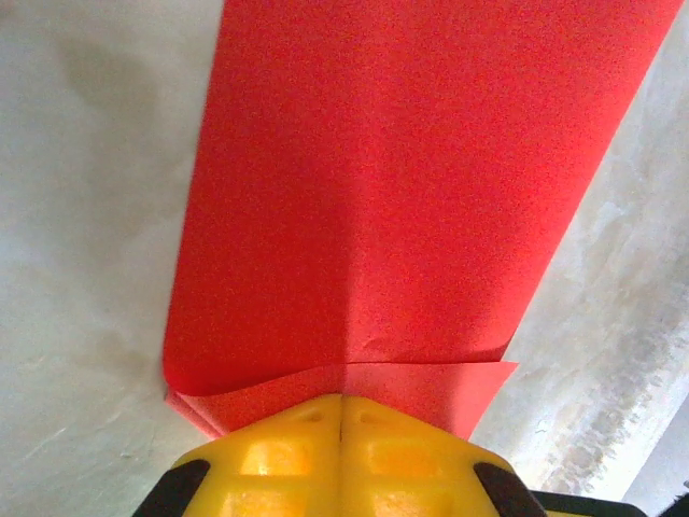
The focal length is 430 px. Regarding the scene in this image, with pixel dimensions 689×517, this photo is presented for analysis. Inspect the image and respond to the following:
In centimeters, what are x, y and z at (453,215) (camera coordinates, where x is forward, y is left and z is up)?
(8.9, -2.4, 1.0)

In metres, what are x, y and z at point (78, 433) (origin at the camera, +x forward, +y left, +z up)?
(0.060, 0.037, -0.025)

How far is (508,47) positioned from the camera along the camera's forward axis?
0.263 feet

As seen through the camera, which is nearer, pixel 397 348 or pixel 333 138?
pixel 333 138

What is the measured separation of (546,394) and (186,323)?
0.544 ft

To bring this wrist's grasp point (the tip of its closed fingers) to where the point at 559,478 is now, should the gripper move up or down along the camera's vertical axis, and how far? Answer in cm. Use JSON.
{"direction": "down", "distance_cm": 9.9}

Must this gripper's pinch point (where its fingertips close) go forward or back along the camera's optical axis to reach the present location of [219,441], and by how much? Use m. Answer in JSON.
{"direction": "back", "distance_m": 0.024}

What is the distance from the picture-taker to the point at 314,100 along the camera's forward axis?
0.060 meters

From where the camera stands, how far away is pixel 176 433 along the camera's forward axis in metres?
0.070

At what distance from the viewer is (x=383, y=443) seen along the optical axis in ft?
0.230

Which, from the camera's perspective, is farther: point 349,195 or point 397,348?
point 397,348

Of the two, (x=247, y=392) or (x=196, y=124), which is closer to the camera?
(x=196, y=124)

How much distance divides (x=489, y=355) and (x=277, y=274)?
0.269 ft

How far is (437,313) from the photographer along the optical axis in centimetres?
9.9

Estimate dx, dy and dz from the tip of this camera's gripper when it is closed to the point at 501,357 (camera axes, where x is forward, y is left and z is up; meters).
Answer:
(0.037, -0.050, 0.005)

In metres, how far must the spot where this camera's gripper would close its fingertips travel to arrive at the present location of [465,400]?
0.049

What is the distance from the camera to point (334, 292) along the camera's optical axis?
0.256ft

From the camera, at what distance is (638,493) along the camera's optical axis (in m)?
0.548

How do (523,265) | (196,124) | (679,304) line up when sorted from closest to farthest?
(196,124), (523,265), (679,304)

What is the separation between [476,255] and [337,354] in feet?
0.134

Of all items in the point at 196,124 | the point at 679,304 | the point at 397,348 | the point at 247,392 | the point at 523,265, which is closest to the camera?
the point at 196,124

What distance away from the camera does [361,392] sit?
95 mm

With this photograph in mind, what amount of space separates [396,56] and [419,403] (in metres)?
0.083

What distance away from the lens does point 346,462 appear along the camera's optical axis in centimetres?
6.3

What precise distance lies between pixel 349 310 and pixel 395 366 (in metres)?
0.024

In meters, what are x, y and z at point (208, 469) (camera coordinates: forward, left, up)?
(0.061, 0.019, -0.030)
